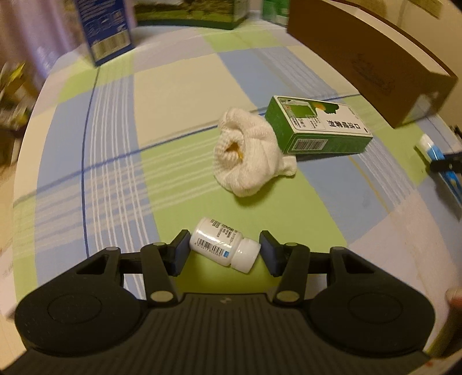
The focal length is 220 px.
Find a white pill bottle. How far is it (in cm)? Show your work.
Location: (215, 240)
Endpoints: (194, 230), (254, 260)
Span in the image = sqrt((254 - 194)^2 + (260 - 230)^2) = 67 px
True span: about 4.6 cm
Depth = focal length * true span / span in the image = 220 * 4.6 / 67 = 15.1 cm
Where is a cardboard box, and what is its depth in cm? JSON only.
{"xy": [305, 125], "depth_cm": 18.0}
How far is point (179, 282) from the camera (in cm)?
15.2
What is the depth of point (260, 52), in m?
0.335
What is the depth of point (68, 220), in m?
0.173
